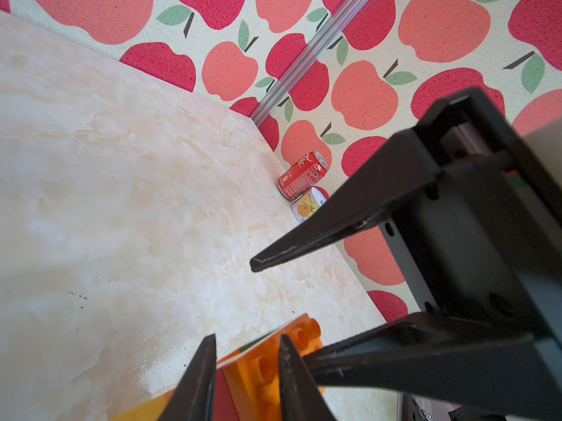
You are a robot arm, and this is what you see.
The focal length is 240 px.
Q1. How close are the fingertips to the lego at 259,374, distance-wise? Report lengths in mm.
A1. My estimate: 11 mm.

